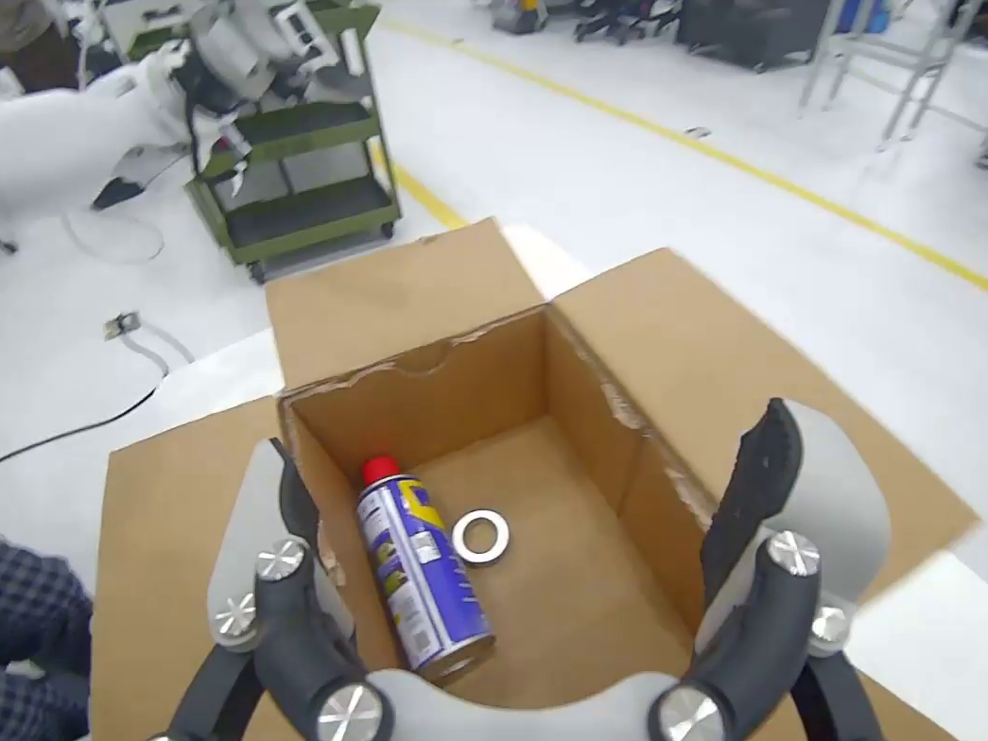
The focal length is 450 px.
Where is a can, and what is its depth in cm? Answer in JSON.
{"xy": [439, 617], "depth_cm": 32.8}
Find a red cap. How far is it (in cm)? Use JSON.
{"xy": [376, 469], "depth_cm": 43.2}
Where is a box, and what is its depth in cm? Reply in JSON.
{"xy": [595, 417], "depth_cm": 39.3}
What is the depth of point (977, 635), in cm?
35.2
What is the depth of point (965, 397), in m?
1.284
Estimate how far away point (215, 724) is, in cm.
6.8
